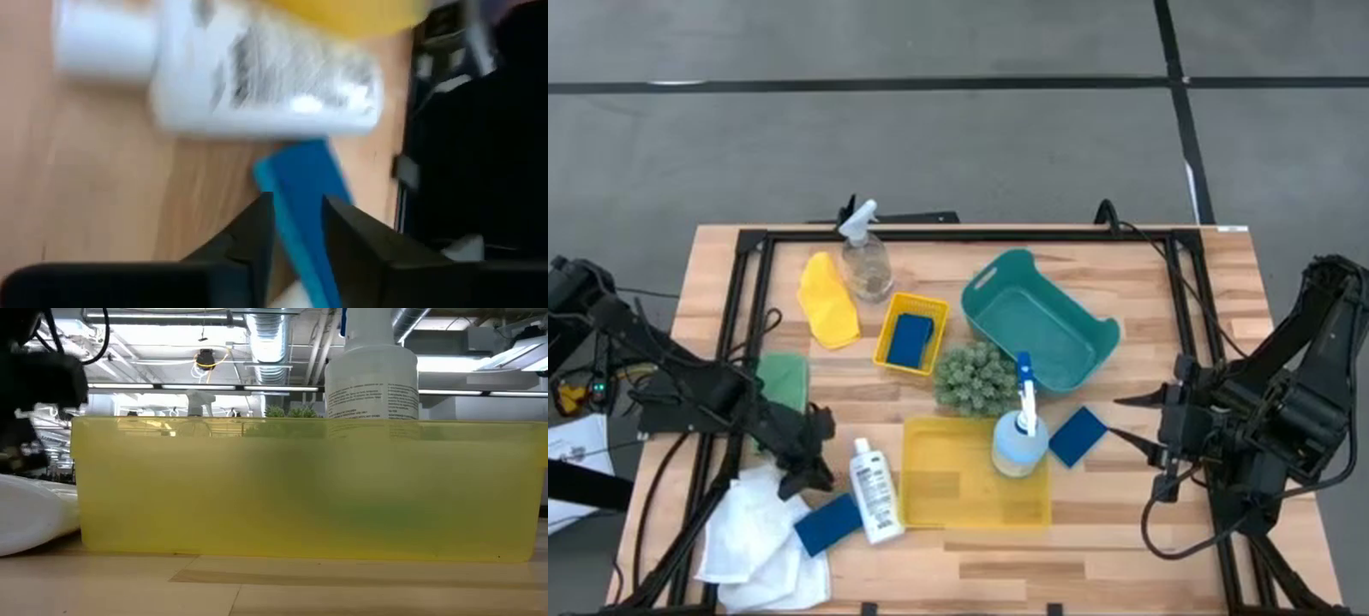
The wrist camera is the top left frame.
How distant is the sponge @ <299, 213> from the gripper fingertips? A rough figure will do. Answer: approx 5 cm
